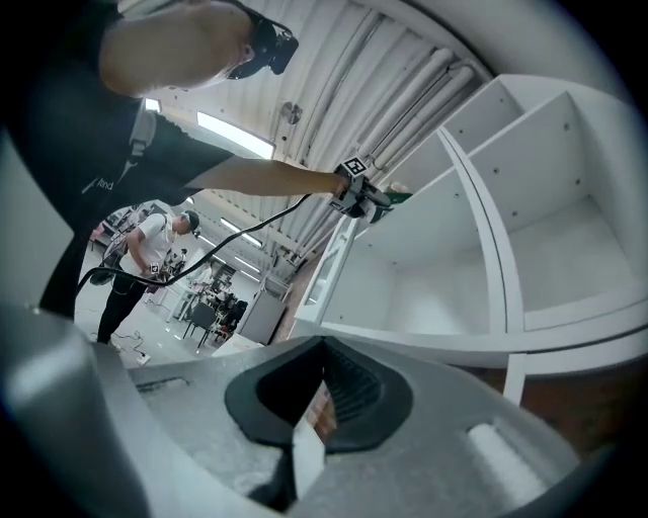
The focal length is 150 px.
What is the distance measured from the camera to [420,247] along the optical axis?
0.454 meters

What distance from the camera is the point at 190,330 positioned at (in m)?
2.395

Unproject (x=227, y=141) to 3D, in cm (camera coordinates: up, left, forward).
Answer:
(144.1, 120.8, 143.4)

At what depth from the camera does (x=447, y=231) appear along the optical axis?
0.359 metres

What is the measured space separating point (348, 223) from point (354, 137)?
1235 mm

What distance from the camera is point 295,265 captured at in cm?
391.2

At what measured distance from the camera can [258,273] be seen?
16.990 ft

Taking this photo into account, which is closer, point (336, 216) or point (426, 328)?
point (426, 328)

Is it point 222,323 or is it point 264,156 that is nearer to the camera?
point 264,156

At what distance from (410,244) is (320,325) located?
381mm

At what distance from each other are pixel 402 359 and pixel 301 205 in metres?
2.776

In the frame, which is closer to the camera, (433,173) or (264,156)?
(433,173)

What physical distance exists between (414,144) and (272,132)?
1.647 m

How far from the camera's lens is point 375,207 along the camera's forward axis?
36.3 cm

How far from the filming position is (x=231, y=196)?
123.91 inches

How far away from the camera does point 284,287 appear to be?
3.613m

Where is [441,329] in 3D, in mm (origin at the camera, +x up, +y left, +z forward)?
(-192, -311, 326)

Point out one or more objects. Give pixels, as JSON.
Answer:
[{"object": "pack", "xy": [393, 197]}]
